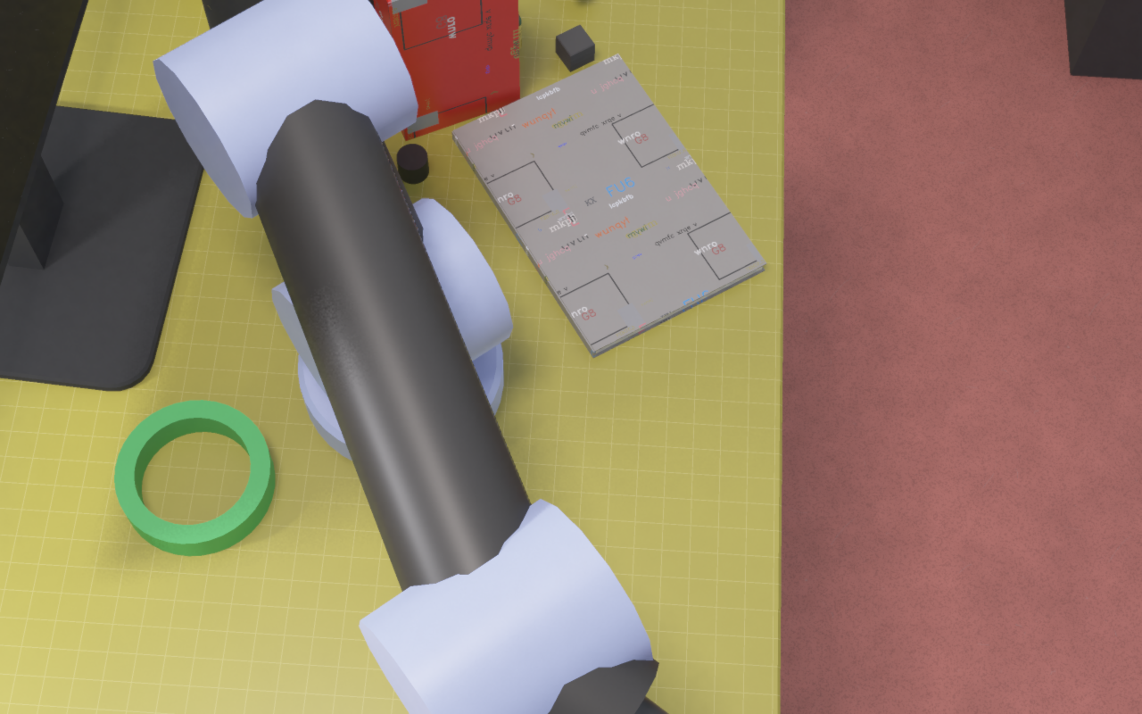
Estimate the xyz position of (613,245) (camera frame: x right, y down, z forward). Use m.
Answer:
(0.030, -0.079, 1.222)

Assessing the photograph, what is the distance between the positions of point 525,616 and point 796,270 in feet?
4.464

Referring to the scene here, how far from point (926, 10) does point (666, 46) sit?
1129 millimetres

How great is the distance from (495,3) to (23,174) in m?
0.333

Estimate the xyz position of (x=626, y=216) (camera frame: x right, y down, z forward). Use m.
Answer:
(0.040, -0.101, 1.232)

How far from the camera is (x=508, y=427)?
117.0 centimetres

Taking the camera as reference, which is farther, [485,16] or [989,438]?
[989,438]

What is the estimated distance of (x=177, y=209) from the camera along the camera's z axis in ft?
4.035

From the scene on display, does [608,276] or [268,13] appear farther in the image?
[608,276]

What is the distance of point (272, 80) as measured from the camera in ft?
3.114

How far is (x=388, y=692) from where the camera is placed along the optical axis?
3.571ft

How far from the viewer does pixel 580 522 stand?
1.141 meters

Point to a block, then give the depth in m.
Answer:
[575, 48], 1.283 m

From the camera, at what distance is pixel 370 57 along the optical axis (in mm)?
966

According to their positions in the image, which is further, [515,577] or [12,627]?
[12,627]

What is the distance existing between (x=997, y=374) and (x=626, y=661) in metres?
1.323

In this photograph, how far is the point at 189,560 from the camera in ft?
3.691

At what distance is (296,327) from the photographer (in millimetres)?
1072
